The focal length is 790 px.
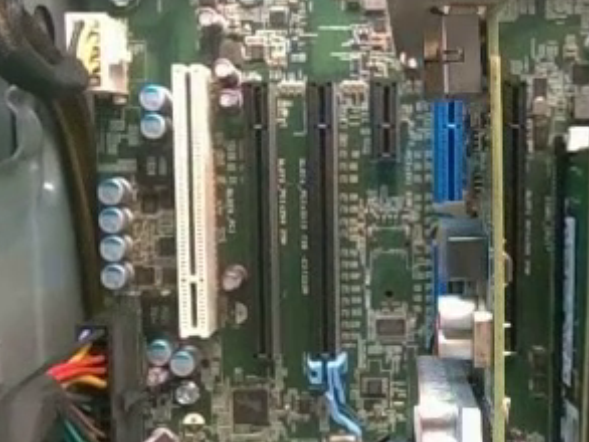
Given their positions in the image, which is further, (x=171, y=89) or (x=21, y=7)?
(x=171, y=89)

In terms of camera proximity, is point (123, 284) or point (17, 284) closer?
point (17, 284)

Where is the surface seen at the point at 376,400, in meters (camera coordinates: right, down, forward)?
(0.028, 0.061, 0.267)

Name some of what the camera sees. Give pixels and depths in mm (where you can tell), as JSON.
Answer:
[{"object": "gpu", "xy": [495, 242]}, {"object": "motherboard", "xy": [294, 63], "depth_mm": 262}]

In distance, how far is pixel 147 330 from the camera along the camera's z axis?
0.270 meters

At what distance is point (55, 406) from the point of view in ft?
0.734

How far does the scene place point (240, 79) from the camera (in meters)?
0.261

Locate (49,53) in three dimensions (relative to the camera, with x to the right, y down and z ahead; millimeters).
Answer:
(-66, -46, 229)

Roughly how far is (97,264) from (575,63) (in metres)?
0.170

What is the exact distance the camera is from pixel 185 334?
257 millimetres

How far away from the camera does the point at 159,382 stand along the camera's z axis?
10.35 inches

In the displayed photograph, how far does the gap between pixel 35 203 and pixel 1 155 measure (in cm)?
2.4

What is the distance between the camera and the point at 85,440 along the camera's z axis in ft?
0.802

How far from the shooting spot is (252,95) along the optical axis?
259mm

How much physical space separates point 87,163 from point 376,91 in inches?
3.80

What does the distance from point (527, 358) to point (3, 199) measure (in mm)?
168

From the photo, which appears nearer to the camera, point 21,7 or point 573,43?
point 21,7

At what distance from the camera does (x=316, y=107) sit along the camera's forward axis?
25.7 centimetres
